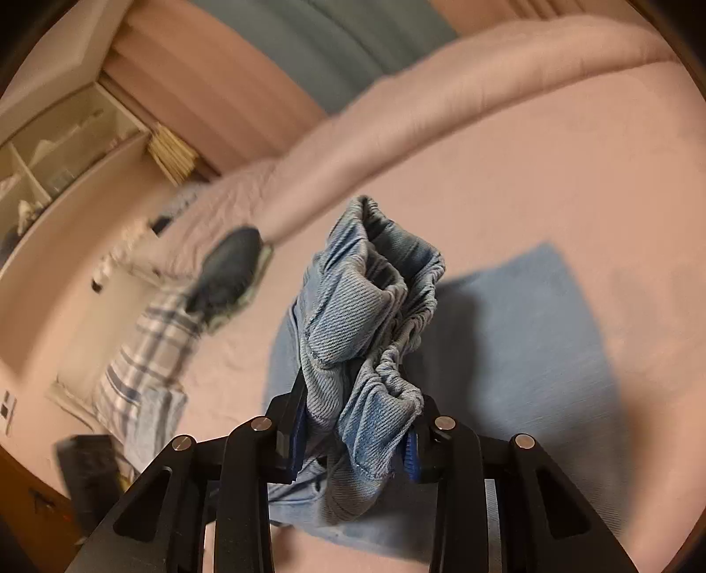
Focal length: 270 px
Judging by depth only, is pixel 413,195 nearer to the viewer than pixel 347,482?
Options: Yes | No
No
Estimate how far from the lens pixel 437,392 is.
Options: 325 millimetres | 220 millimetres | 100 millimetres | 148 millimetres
148 millimetres
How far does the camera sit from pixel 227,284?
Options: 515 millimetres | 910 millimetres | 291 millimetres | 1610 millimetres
515 millimetres
